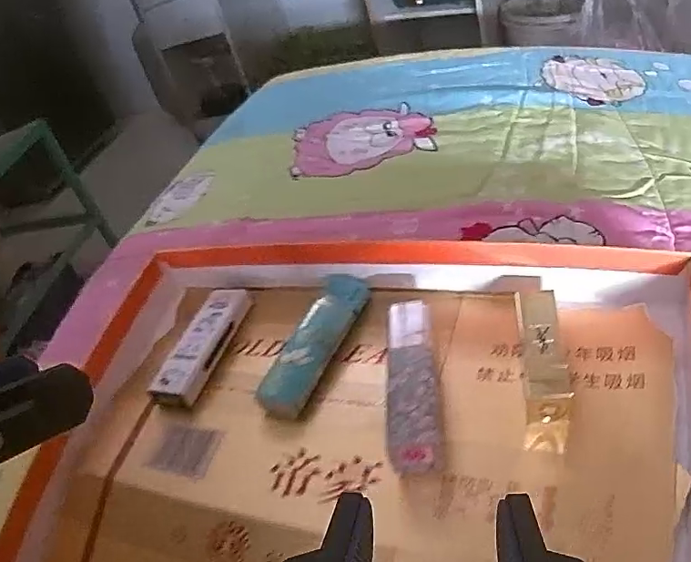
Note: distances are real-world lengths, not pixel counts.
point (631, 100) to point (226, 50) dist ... 175 centimeters
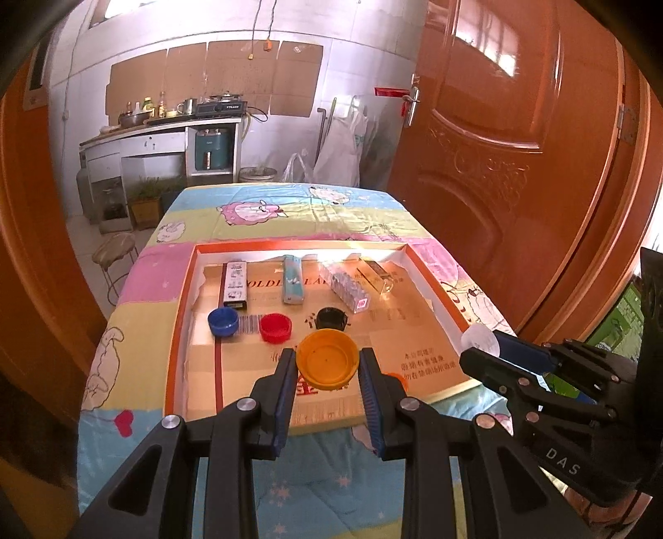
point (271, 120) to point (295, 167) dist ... 82 centimeters
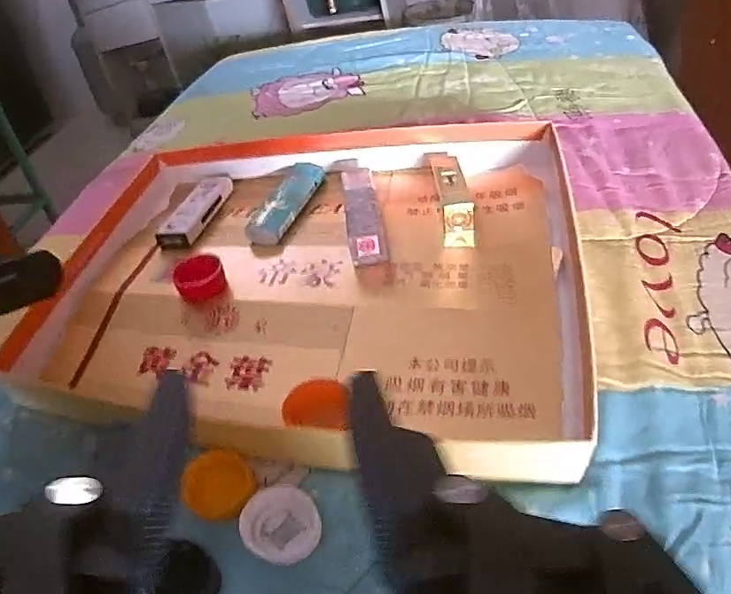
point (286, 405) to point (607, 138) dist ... 30 centimeters
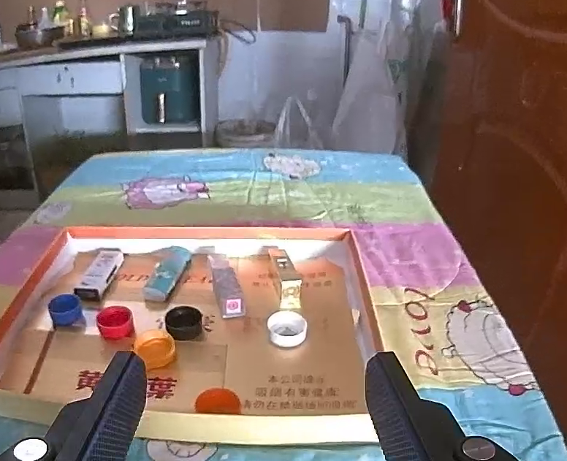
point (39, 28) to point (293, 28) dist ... 118 centimeters
